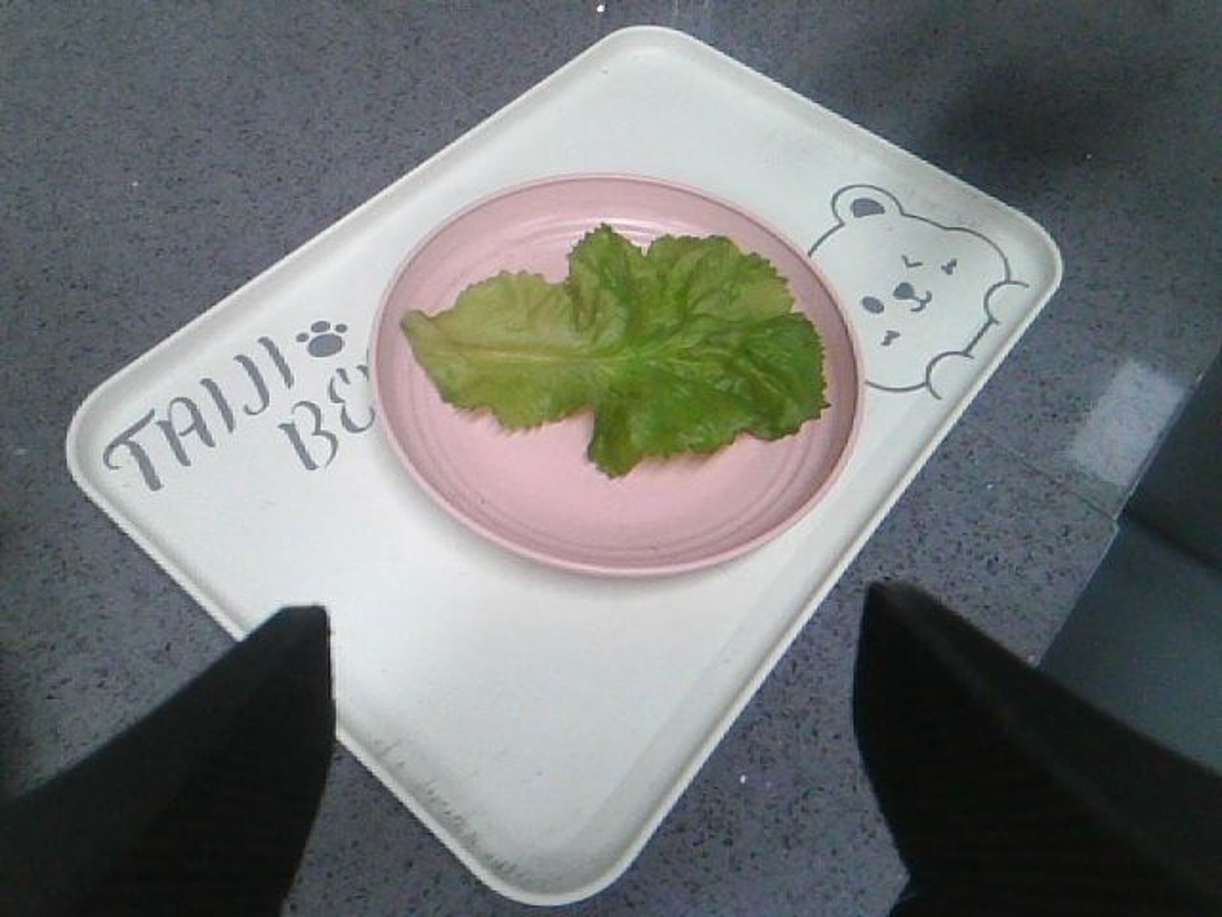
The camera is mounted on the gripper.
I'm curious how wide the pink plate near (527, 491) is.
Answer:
20.4 centimeters.
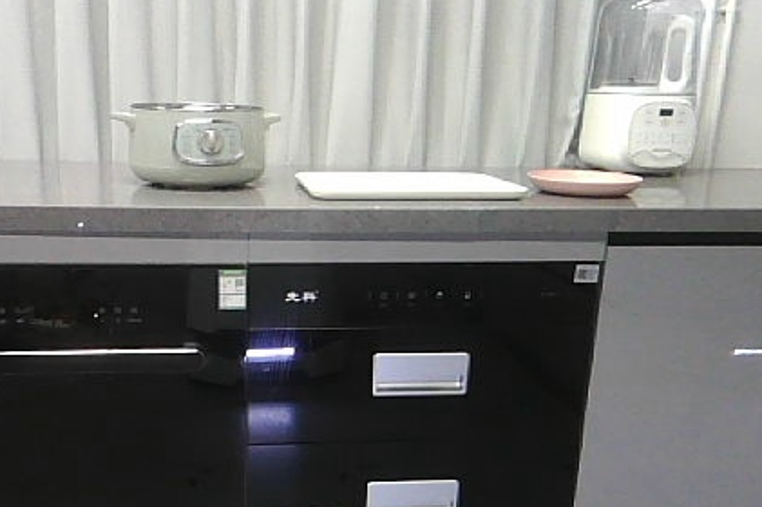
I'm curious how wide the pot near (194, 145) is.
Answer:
13.9 centimeters.
